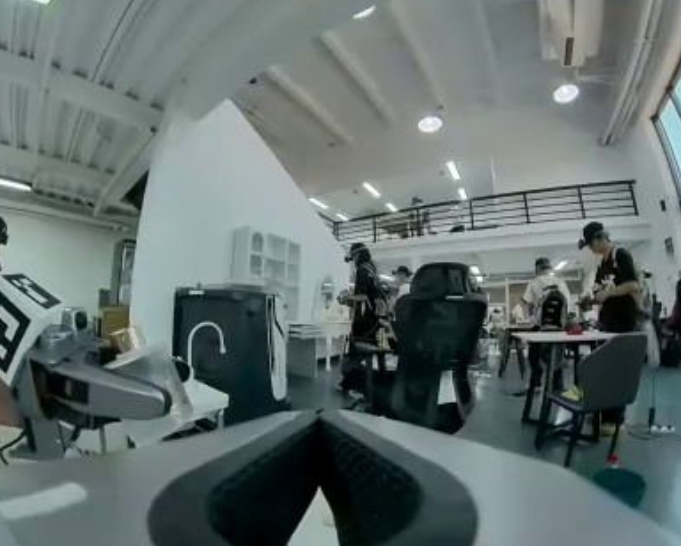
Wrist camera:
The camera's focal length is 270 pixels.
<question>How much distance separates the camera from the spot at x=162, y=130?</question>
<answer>About 159.3 centimetres.</answer>
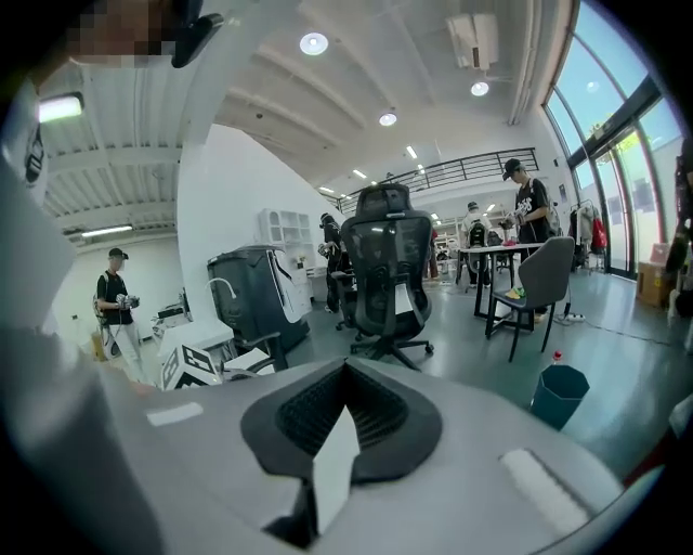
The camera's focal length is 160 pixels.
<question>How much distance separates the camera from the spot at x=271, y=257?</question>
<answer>About 139.6 centimetres.</answer>
